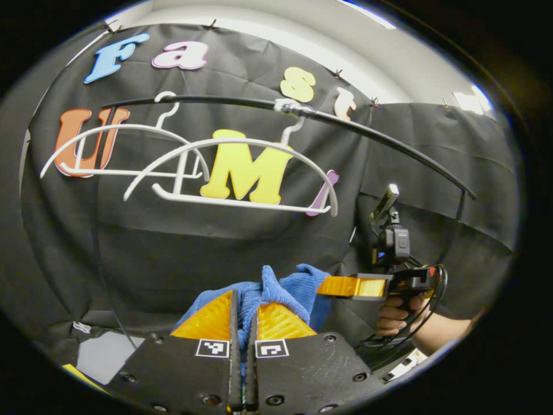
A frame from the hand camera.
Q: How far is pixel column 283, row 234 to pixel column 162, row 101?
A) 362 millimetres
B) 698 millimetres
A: B
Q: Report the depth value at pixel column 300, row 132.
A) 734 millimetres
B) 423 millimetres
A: A
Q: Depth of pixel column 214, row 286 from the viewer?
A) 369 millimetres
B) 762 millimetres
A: B
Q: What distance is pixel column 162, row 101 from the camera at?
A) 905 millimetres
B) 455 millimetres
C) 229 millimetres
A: C
